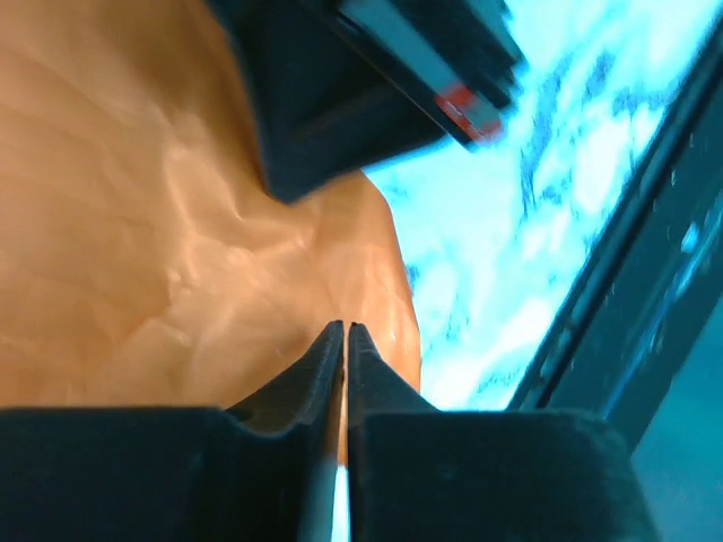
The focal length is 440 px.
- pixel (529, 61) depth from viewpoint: 0.212m
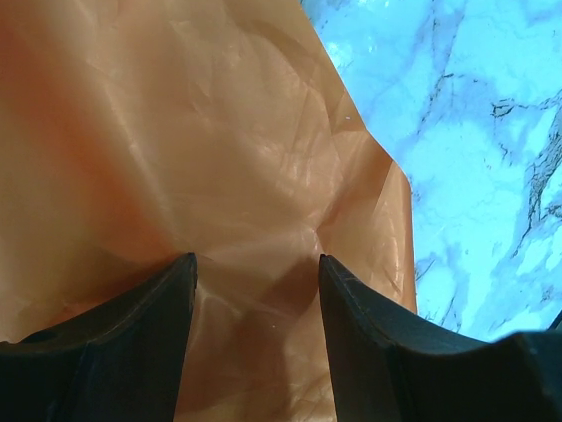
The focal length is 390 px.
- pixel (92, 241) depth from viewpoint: 0.128m
